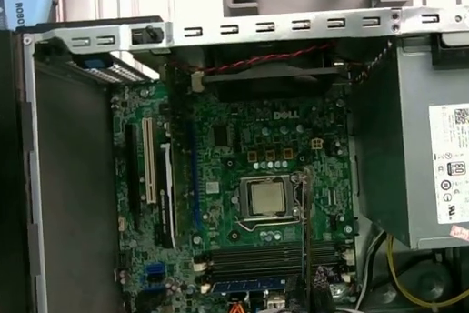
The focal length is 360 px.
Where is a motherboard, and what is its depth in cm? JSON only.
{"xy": [215, 186], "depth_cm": 37.3}
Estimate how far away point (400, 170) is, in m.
0.24
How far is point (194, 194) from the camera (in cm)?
35.9
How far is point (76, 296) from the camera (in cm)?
29.2
